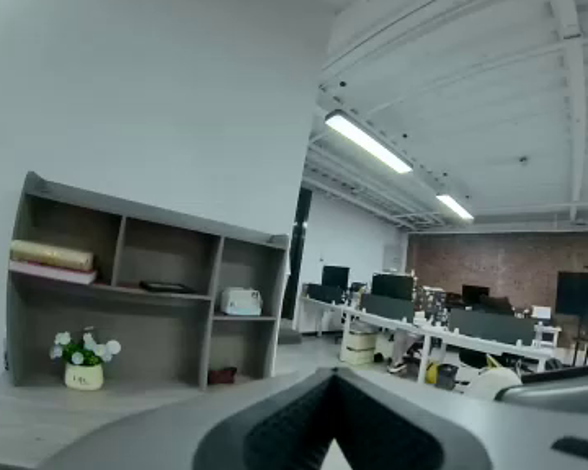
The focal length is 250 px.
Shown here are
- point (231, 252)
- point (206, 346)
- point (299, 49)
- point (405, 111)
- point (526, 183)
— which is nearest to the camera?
point (206, 346)

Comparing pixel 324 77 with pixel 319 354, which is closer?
pixel 324 77

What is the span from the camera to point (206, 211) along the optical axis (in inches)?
34.85

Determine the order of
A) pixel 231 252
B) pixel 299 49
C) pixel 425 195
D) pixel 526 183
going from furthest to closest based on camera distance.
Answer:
pixel 425 195
pixel 526 183
pixel 299 49
pixel 231 252

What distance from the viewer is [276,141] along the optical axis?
3.483 feet

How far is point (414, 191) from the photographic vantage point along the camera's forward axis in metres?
3.94

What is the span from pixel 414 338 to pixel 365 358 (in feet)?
2.41

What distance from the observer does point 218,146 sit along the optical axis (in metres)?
0.91

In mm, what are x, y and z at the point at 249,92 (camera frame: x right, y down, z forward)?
(-202, -608, 987)

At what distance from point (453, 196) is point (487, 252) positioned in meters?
1.98

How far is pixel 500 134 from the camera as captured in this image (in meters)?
1.94

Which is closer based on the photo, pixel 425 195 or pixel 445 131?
pixel 445 131

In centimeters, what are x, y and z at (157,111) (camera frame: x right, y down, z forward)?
(-48.6, -43.4, 79.0)

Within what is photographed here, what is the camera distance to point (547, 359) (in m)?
1.15

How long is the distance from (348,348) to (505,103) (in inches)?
129.21

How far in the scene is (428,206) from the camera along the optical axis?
14.436 feet

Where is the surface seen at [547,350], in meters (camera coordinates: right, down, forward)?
(2.006, 0.911, 1.229)

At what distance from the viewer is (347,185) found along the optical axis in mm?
4318

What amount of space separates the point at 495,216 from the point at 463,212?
4.062 feet

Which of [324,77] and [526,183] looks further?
[526,183]

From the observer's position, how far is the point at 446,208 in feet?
13.92

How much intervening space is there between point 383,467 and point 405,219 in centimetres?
563.4

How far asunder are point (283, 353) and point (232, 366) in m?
2.50
